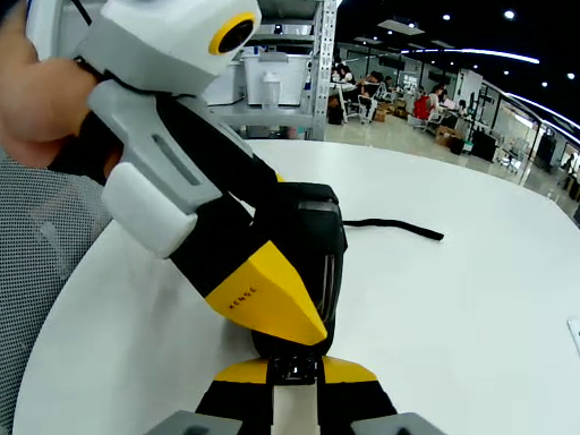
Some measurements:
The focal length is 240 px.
Query: distance from camera to the spot at pixel 386,329 in m? Return JSON.
Result: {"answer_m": 0.138}
Query: distance from camera to the spot at pixel 480,107 in m? Return JSON.
Result: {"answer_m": 3.623}
Query: distance from camera to the spot at pixel 419,188 in m? Return JSON.
Result: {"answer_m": 0.318}
